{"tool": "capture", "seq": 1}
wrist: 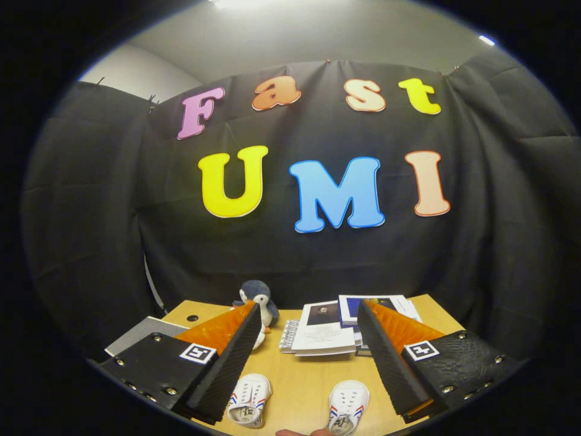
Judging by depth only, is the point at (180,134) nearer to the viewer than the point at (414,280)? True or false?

false

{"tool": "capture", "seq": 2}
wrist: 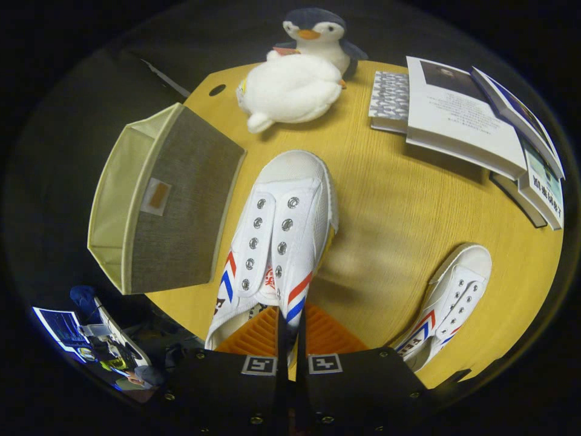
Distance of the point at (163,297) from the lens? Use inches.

13.4

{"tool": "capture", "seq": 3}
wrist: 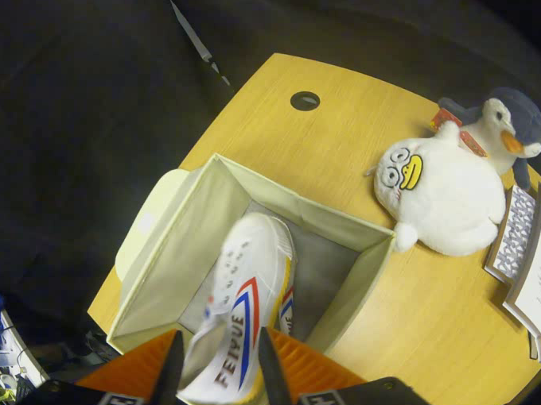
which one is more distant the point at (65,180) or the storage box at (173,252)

point at (65,180)

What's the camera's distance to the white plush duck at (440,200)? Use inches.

10.5

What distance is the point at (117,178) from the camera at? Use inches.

29.3

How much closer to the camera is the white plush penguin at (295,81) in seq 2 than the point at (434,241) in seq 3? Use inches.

2.9

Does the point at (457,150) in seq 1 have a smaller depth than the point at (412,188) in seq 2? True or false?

false

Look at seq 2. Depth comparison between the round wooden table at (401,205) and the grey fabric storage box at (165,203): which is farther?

round wooden table

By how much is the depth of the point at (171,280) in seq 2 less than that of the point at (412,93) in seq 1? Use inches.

16.1

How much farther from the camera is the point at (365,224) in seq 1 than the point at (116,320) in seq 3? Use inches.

19.6

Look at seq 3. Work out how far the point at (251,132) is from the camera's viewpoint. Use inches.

19.2

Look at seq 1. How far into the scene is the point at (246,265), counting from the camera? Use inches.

31.9

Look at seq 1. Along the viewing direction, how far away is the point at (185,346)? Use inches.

2.6

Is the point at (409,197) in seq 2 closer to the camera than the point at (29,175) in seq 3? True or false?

true

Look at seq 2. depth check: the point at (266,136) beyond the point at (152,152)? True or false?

true

